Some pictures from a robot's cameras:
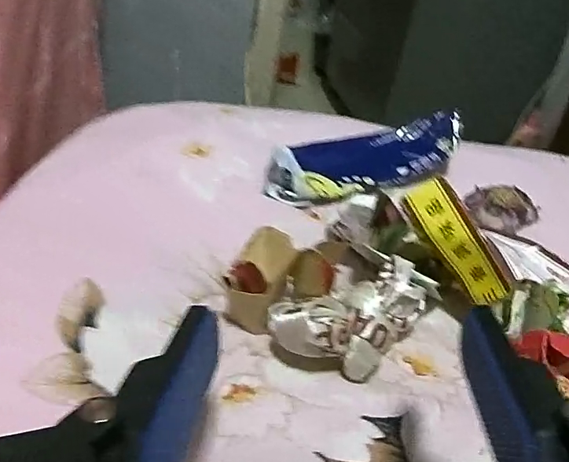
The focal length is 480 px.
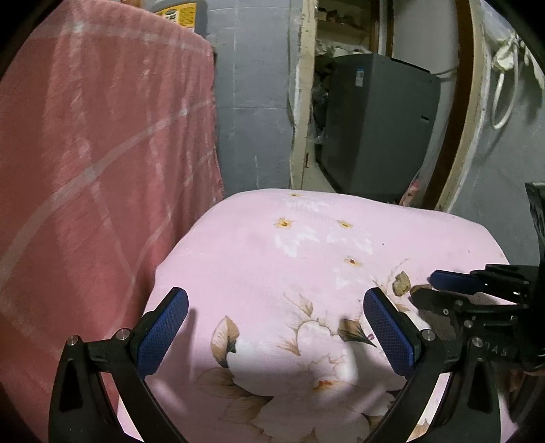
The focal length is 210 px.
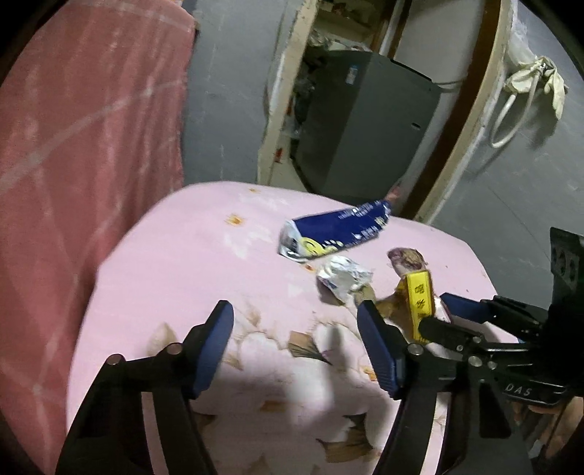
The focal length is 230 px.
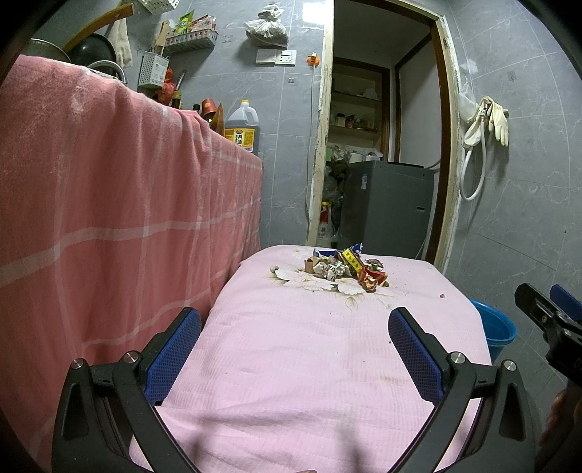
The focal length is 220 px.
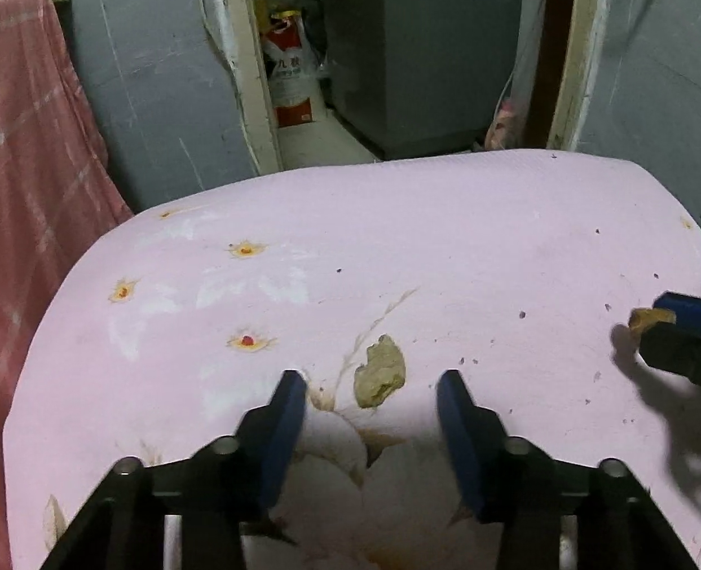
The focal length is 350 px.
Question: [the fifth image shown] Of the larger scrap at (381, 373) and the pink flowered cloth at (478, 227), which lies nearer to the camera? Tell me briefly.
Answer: Closer: the larger scrap

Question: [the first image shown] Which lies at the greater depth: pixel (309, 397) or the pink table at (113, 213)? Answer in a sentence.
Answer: That would be the pink table at (113, 213).

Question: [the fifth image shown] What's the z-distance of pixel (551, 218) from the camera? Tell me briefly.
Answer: Maybe 15.7 centimeters.

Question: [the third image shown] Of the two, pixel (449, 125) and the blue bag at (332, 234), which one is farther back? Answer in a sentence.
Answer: I'd go with pixel (449, 125).

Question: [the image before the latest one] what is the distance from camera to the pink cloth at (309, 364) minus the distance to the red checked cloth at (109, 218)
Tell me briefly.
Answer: Roughly 8.4 centimeters.

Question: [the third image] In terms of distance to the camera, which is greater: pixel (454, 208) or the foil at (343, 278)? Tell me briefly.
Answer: Farther: pixel (454, 208)

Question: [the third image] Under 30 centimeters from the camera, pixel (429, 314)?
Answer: yes

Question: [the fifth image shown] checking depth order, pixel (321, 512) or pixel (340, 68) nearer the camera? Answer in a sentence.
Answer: That's pixel (321, 512).

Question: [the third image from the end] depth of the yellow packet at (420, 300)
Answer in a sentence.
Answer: That's 13.8 centimeters.

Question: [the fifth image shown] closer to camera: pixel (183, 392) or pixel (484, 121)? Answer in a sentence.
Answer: Pixel (183, 392) is in front.

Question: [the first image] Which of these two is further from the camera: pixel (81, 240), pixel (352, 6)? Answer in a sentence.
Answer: That's pixel (352, 6).

